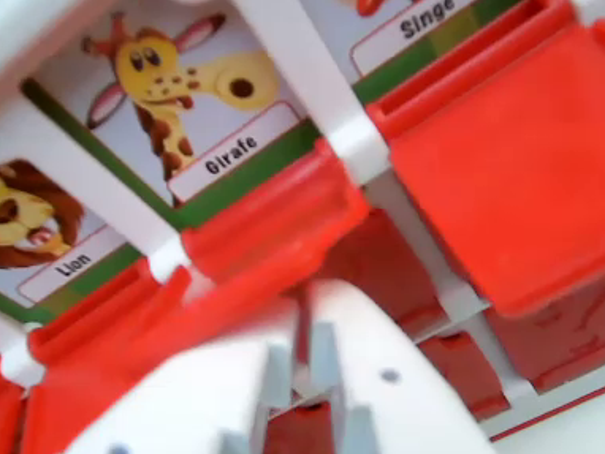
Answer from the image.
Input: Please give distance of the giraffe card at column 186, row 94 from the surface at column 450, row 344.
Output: 0.069 meters.
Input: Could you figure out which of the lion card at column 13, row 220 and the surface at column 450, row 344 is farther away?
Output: The surface at column 450, row 344.
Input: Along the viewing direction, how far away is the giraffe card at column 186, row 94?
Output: 0.070 meters.
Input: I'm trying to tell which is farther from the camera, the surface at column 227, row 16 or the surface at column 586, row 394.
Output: The surface at column 586, row 394.
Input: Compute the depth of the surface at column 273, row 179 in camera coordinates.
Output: 0.076 meters.
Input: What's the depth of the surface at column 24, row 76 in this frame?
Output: 0.059 meters.
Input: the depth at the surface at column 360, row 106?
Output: 0.073 meters.
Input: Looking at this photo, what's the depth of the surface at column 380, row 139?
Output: 0.072 meters.
